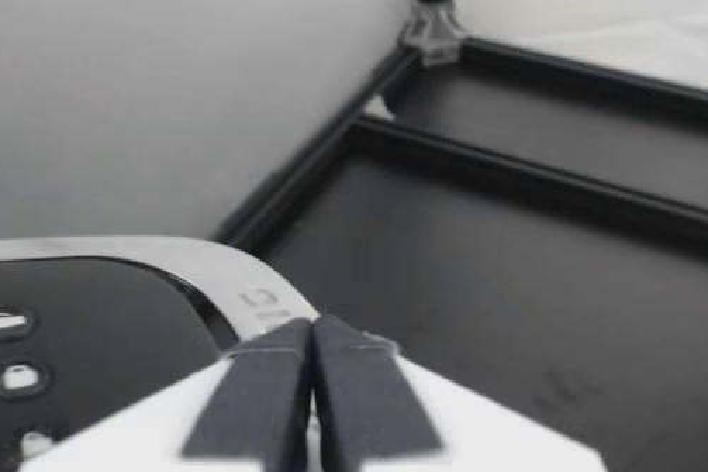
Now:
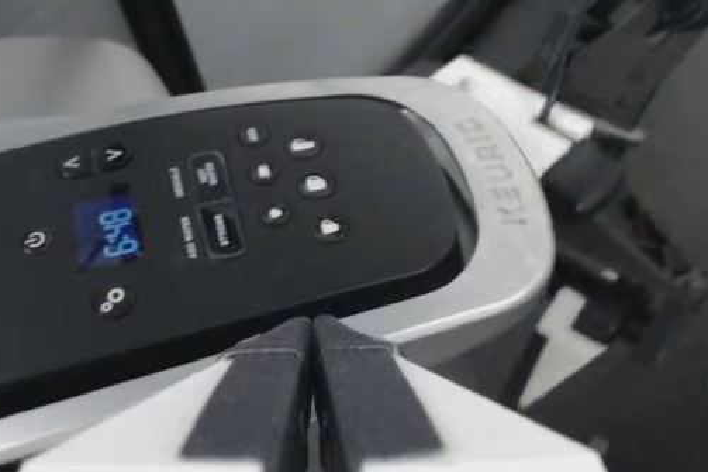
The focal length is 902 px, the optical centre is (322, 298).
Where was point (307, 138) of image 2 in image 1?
[14, 312]
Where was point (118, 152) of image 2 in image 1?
out of view
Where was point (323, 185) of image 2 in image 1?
[32, 379]
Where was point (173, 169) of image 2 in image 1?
out of view
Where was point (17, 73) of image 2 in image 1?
out of view
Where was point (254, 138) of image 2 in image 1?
out of view
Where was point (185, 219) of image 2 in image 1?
out of view
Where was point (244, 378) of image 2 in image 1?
on the gripper
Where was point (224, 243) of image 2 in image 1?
out of view
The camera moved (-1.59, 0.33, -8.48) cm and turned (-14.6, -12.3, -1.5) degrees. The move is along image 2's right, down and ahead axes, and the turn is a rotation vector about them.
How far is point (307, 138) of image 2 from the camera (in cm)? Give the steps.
In image 1: (14, 312)
Lens distortion: small
With the camera's turn undone = (14, 312) rotated by (14.6, 12.3, 1.5) degrees = (216, 77)
Shift in x = 216 - 307 = -91 px
Pixels from centre = 216 - 322 = -106 px
Depth = (focal length · move right - pixels from centre · move ahead) / shift = (902 · (-1.59) - (-106) · (-8.48)) / (-91) = (-1434.18 - 898.88) / (-91) = -2333.06 / (-91) = 25.6 cm
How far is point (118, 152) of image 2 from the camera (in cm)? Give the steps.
In image 1: out of view, so can't triangulate
Estimated depth ≈ 25.2 cm
